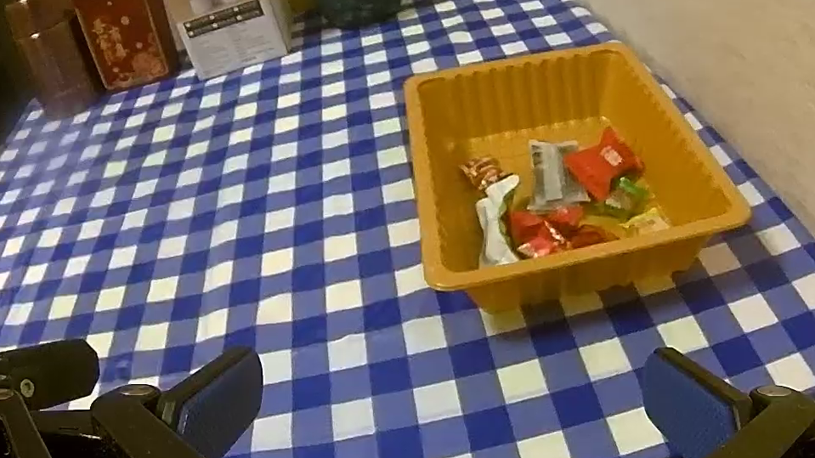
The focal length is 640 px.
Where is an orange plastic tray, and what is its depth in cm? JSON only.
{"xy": [499, 107], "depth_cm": 58.9}
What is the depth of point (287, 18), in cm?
87.4
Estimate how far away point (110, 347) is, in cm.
45.9
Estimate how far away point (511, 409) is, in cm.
37.3
